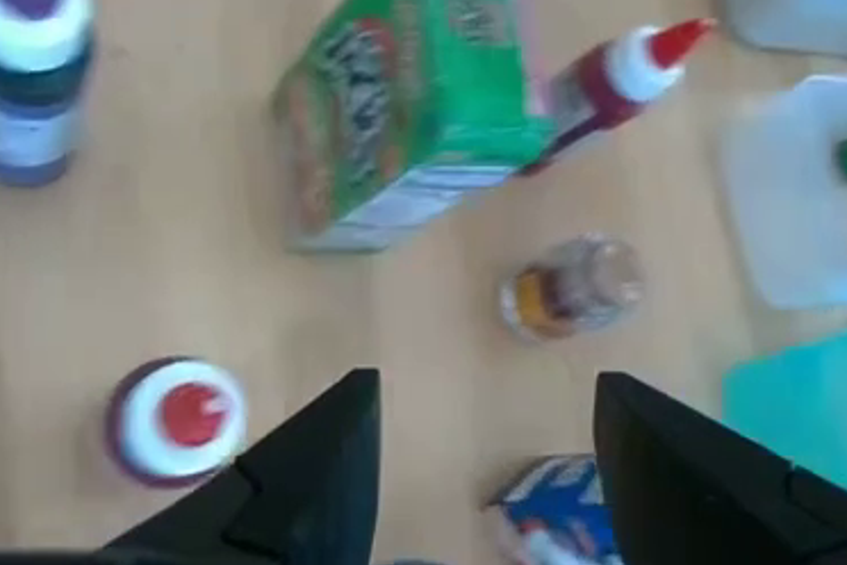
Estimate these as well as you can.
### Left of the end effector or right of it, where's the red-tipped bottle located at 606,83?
right

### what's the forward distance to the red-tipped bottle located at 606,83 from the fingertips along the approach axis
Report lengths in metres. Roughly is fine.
0.22 m

